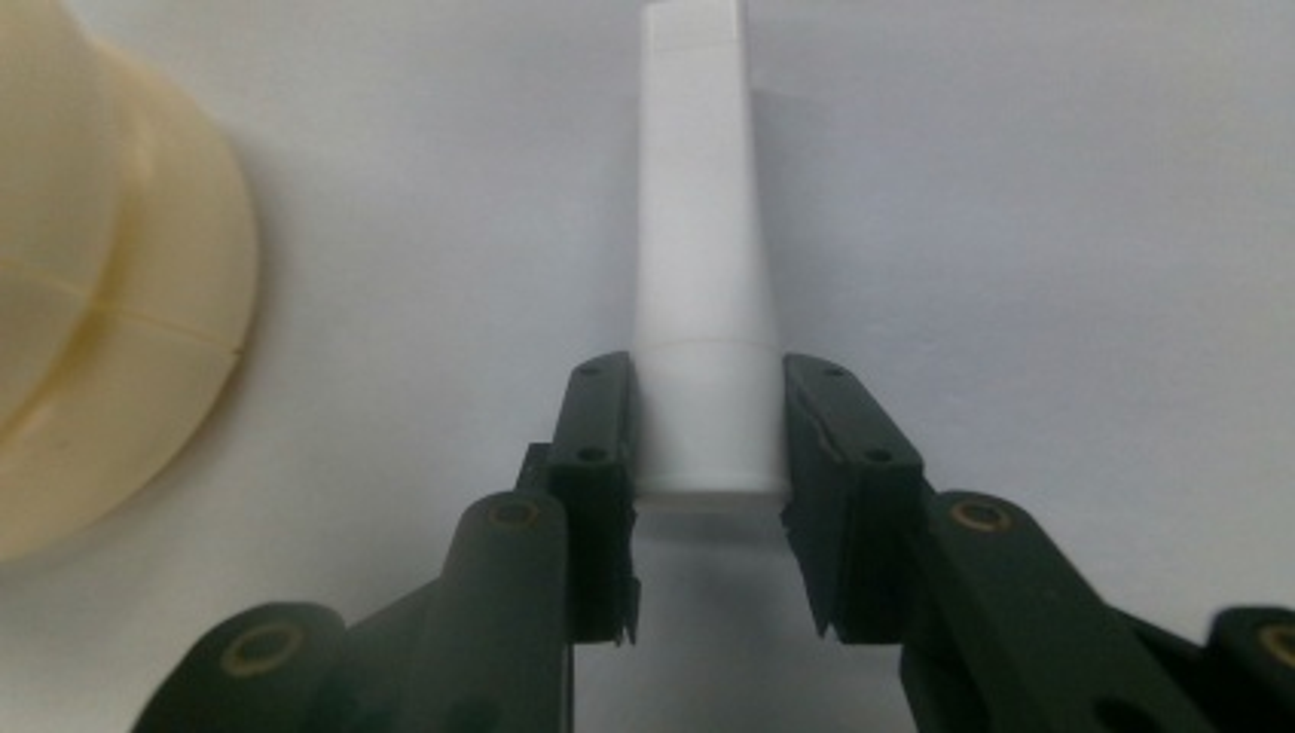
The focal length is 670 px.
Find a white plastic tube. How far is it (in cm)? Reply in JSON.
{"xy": [707, 355], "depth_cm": 8.1}
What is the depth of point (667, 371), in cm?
8.2
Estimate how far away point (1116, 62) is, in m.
0.132
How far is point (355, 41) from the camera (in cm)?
14.8
